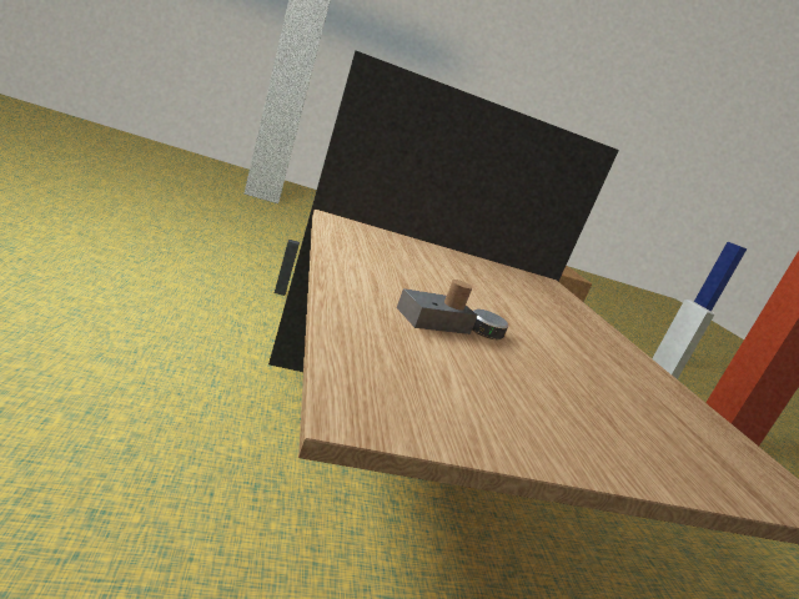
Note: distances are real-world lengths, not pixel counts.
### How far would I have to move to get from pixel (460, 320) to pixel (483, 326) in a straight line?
approx. 6.6 cm

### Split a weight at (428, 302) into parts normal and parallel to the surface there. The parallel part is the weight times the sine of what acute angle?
approx. 1°

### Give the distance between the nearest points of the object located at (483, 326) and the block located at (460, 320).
approx. 1.6 cm

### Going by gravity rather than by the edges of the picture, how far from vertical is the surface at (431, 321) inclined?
approx. 0°

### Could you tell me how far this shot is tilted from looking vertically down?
approx. 71°

